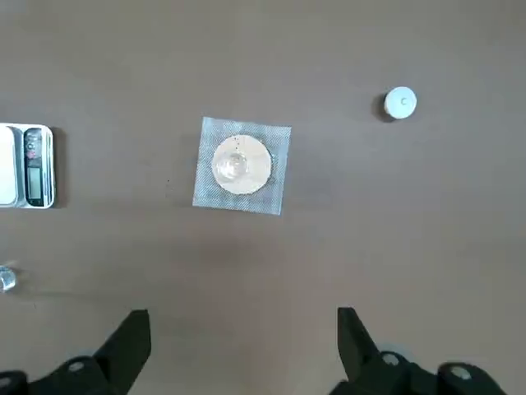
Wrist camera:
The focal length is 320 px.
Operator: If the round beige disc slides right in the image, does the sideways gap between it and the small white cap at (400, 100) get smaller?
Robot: yes
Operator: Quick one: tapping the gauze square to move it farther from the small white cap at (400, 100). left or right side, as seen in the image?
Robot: right
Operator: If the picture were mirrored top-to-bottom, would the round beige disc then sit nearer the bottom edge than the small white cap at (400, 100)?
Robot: no
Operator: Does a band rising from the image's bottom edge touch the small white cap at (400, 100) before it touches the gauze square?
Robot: no
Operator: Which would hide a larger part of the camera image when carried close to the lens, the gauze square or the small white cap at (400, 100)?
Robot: the gauze square
